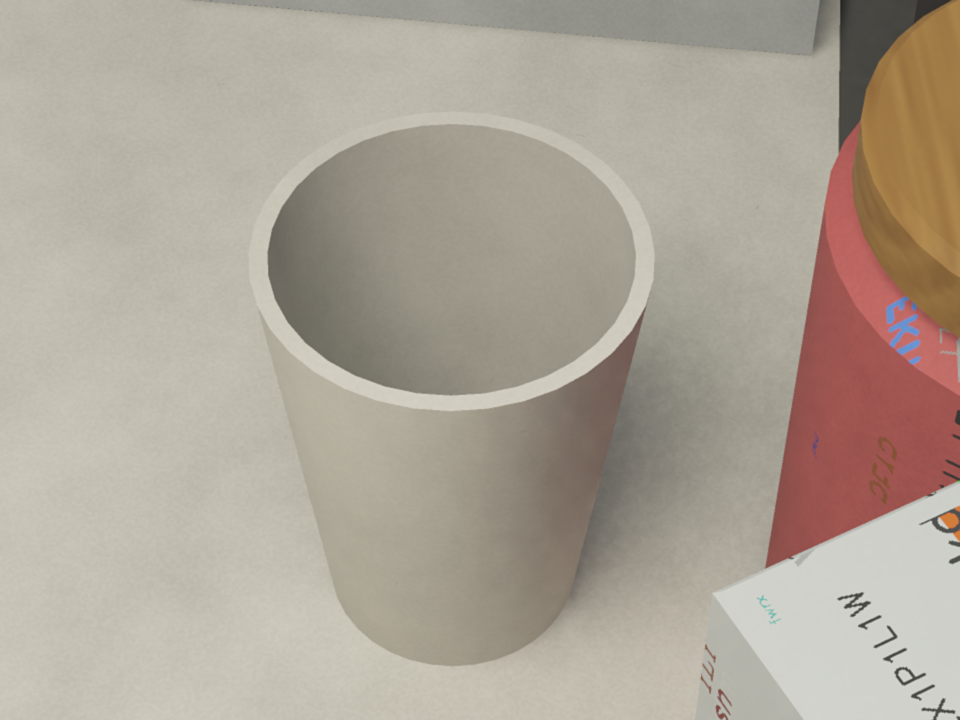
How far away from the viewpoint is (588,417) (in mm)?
391

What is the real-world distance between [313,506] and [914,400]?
121mm

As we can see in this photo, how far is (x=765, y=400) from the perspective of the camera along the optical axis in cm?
48.5

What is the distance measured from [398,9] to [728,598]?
299mm

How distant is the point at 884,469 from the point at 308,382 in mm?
90

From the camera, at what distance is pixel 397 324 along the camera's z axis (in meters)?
0.441

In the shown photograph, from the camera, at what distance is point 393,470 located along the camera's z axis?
390mm

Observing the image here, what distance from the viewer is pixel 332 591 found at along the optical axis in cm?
45.5

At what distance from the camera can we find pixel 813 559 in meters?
0.282

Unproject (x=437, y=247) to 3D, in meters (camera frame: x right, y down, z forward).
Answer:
(-0.008, -0.020, 0.431)

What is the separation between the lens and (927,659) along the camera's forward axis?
273 mm

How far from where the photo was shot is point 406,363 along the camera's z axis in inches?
17.65

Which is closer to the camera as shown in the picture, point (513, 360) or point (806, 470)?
point (806, 470)

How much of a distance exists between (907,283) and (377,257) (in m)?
0.115

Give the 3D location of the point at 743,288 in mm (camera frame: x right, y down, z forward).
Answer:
(54, -15, 505)

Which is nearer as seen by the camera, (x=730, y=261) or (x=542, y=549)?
(x=542, y=549)

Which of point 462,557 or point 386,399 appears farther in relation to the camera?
point 462,557
